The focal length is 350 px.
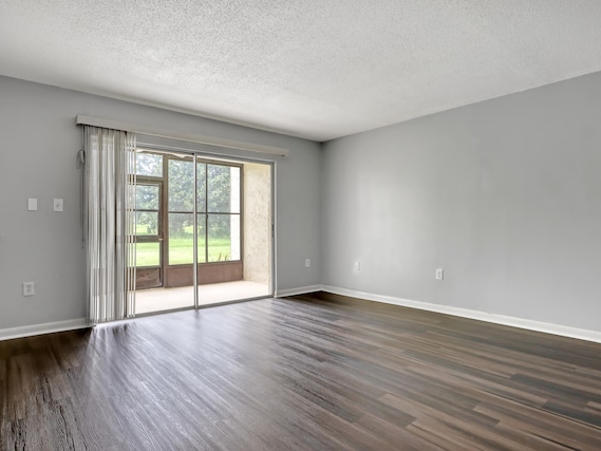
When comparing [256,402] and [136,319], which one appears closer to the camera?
[256,402]

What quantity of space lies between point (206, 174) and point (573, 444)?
4559 mm

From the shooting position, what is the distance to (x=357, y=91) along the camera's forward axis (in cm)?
375

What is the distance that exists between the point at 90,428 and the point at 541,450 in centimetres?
226

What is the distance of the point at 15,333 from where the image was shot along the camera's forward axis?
11.3 feet

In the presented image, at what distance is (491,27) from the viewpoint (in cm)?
254

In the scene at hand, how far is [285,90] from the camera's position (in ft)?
12.2

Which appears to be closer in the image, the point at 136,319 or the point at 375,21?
the point at 375,21

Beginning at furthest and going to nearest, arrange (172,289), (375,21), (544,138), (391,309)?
(172,289) > (391,309) > (544,138) > (375,21)

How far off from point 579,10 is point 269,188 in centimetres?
404

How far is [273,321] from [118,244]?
190 centimetres

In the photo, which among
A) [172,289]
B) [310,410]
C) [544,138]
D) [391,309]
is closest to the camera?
[310,410]

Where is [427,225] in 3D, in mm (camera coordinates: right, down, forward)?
(1645, 0, 4566)

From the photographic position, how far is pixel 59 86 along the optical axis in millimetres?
3669

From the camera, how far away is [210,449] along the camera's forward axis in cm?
170

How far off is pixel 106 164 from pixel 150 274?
69.4 inches

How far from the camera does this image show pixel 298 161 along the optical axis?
5.72m

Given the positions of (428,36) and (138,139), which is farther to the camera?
(138,139)

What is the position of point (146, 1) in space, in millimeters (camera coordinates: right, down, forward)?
(-965, -1403, 2242)

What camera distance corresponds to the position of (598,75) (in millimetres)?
3225

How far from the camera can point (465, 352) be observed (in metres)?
2.97

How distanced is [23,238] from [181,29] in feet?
8.44

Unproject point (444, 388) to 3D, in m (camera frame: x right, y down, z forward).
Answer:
(0.95, 1.07, 2.32)
